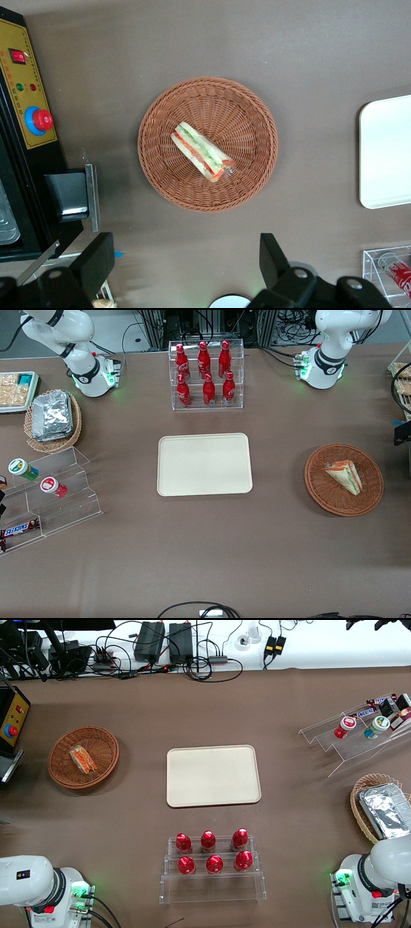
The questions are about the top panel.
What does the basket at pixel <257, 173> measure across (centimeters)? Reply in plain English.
The width of the basket at pixel <257, 173> is 29.1cm.

